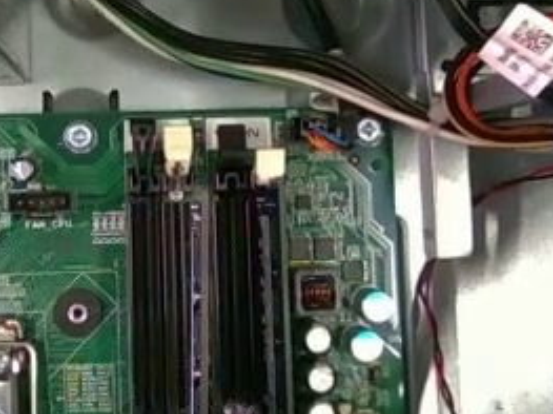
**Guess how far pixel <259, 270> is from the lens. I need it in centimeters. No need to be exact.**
Close to 20 cm.

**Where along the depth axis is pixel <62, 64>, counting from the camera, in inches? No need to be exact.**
8 in, roughly.

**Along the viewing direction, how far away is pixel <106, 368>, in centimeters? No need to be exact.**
Roughly 21 cm from the viewpoint.

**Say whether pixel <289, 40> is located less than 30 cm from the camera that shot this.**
Yes.

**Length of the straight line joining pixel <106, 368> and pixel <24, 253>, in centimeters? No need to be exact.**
~3 cm

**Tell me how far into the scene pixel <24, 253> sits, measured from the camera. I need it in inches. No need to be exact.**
The depth is 8 in.

